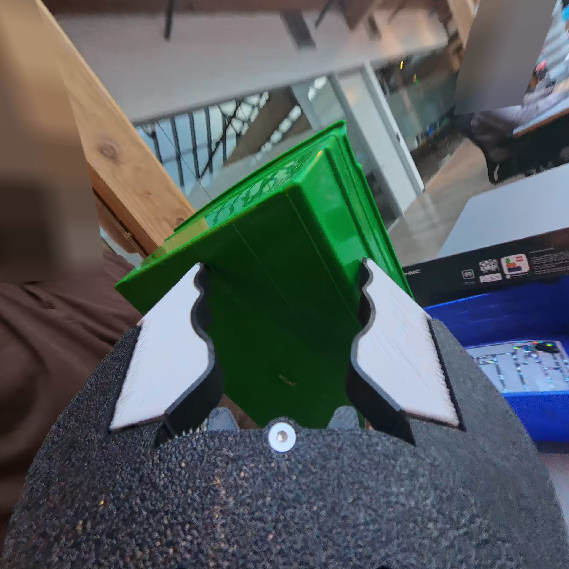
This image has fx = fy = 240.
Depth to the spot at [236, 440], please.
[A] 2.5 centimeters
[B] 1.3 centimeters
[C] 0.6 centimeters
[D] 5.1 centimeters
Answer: D
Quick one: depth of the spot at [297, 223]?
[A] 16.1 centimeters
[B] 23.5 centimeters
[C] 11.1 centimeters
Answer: C
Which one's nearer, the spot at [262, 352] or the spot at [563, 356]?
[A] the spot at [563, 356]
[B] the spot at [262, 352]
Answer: B
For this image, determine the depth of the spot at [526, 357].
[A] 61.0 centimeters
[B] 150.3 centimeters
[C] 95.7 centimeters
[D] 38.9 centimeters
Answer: D
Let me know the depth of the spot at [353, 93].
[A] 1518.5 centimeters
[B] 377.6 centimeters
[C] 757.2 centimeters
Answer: B
